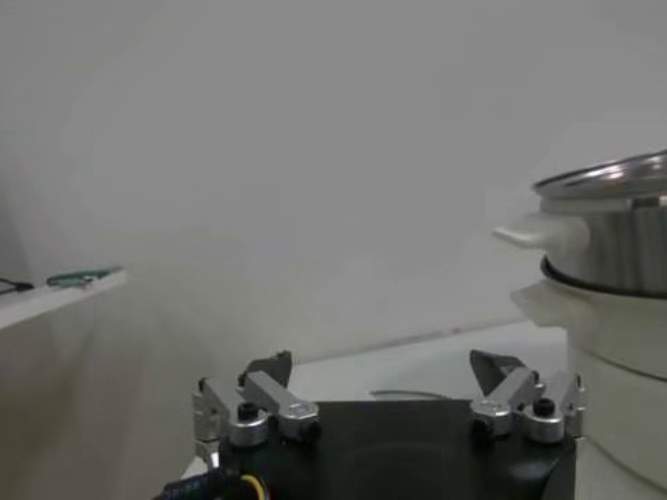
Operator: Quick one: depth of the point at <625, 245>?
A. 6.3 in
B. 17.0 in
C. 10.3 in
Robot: C
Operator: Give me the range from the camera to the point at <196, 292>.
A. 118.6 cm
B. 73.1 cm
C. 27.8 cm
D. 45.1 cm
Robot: B
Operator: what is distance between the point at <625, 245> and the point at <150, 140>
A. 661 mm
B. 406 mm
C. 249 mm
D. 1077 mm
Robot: A
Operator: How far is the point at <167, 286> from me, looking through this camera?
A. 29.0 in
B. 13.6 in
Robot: A
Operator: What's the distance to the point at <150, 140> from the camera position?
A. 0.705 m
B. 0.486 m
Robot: A
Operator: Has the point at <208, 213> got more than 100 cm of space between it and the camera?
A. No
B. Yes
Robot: A
